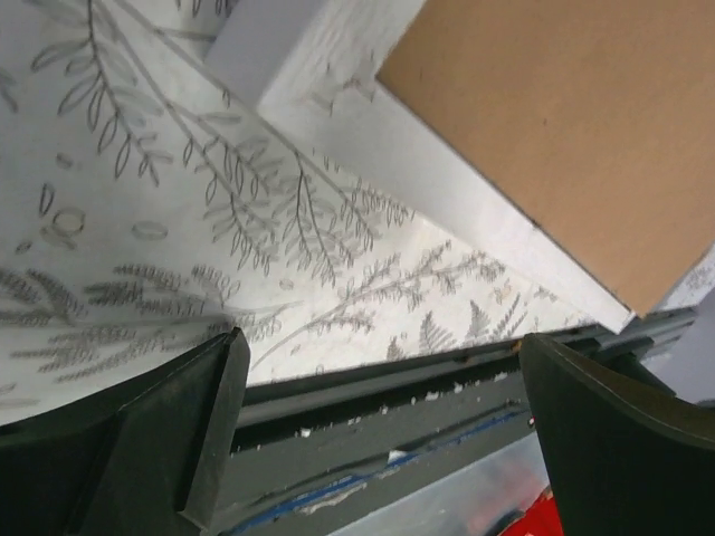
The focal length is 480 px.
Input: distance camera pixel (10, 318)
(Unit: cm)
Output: 10.9
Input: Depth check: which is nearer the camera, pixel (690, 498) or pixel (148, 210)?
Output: pixel (690, 498)
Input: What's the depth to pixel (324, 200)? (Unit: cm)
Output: 13.9
